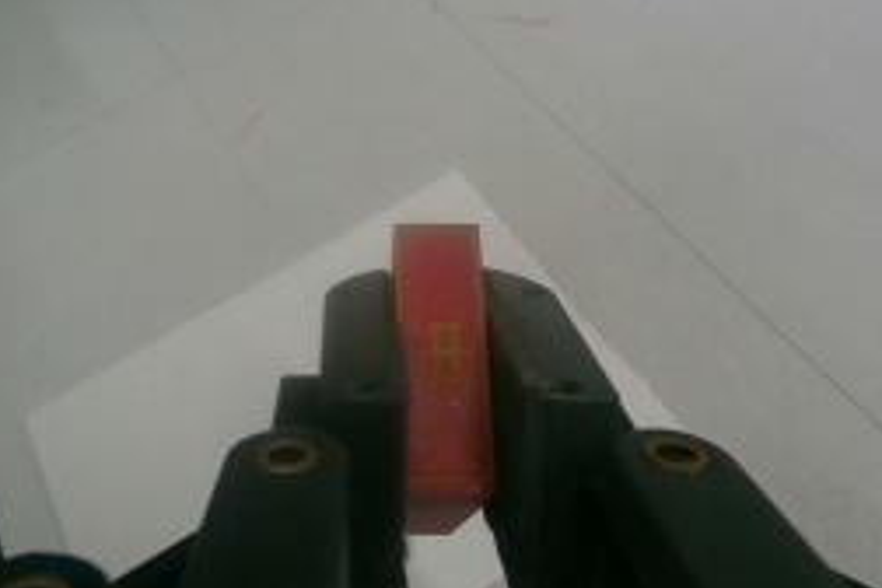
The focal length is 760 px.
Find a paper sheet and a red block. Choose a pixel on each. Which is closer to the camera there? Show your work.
Paper sheet: pixel (138, 432), depth ≈ 20.8 cm
Red block: pixel (435, 250), depth ≈ 10.2 cm
Comparison: 10.2 < 20.8
Closer to the camera: red block
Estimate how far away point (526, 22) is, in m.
0.263
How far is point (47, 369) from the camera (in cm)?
22.4
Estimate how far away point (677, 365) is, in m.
0.193
